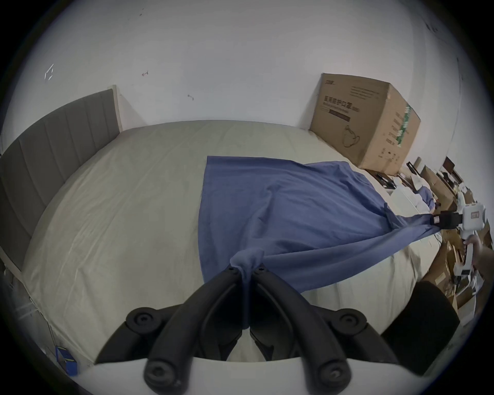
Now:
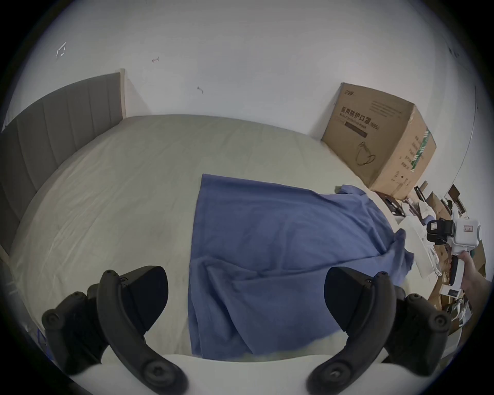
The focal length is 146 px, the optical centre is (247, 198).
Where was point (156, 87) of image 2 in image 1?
[148, 99]
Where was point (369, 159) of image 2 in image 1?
[354, 140]
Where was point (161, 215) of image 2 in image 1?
[176, 201]
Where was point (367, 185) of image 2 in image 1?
[355, 164]
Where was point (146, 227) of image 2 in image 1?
[164, 212]
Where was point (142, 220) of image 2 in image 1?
[160, 207]
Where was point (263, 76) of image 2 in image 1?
[247, 77]
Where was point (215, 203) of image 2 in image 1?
[220, 187]
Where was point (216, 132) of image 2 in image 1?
[211, 133]
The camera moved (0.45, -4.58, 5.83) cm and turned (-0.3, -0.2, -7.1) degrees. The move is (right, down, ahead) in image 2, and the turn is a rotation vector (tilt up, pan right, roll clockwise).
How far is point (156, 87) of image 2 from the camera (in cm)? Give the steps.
In image 1: (148, 99)
Lens distortion: too large to triangulate
Depth by eye ~ 64.8 cm
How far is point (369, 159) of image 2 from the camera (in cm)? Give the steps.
In image 1: (354, 140)
Lens distortion: too large to triangulate
Depth by eye ~ 56.0 cm
